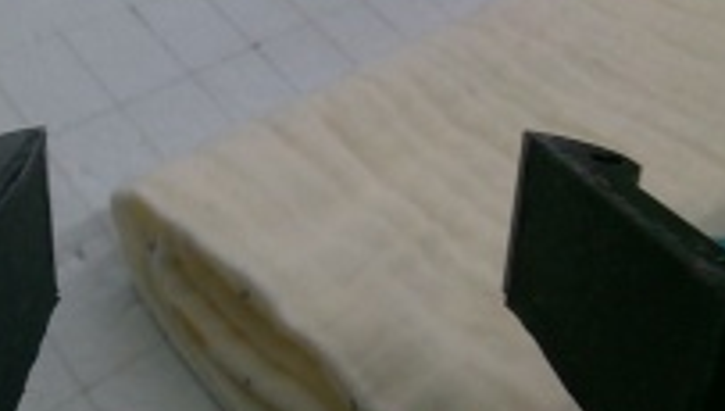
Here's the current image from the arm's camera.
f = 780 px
Am I right that the spot at (626, 223) is closer to the camera than the spot at (280, 33), or not? Yes or no? -> Yes.
The spot at (244, 362) — depth? [mm] No need to be exact. Don't use digits. -> One hundred twenty-five millimetres.
Compare the depth of the spot at (551, 184) and the spot at (491, 205). Which is farther? -> The spot at (491, 205).
